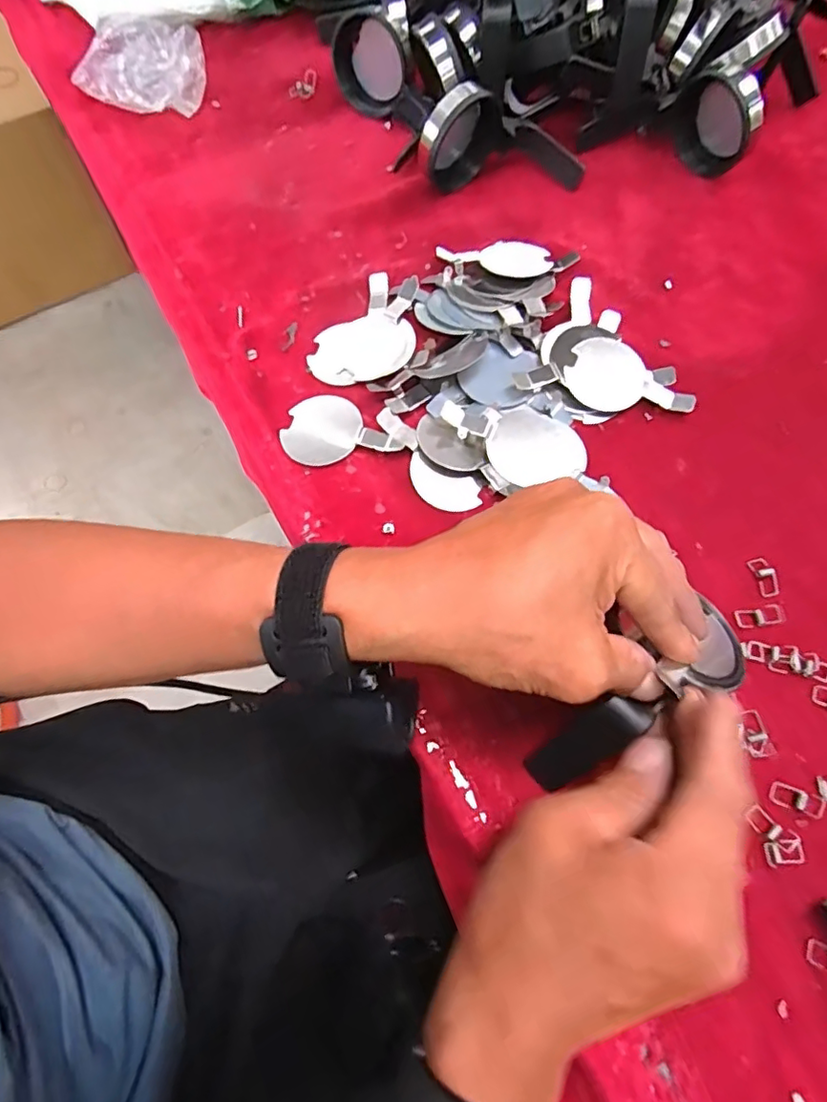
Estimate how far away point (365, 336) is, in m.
0.39
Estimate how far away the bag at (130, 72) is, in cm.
48.6
